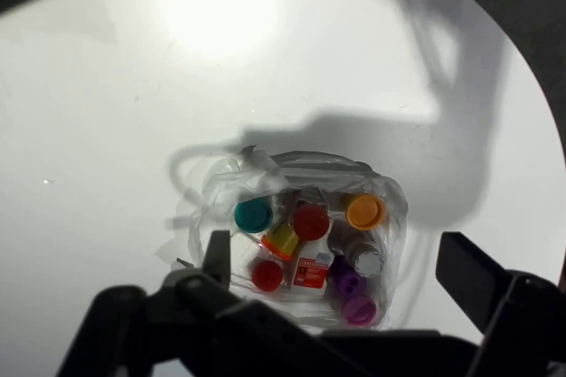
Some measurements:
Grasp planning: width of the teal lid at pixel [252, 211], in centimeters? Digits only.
5.1

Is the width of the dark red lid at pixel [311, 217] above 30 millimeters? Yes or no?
yes

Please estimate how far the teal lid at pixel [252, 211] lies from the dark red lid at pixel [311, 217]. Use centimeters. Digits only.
8.4

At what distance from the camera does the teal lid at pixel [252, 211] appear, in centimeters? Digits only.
52.2

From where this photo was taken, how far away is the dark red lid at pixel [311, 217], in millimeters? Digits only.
483

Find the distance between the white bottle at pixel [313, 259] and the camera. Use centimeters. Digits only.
56.9

